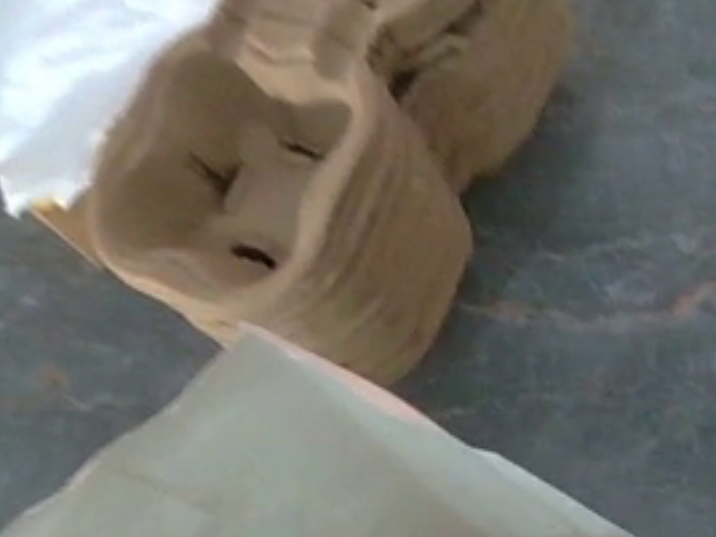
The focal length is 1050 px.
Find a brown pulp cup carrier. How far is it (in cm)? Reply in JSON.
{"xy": [273, 196], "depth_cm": 40.2}
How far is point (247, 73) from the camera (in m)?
0.388
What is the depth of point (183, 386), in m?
0.509
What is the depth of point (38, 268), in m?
0.572
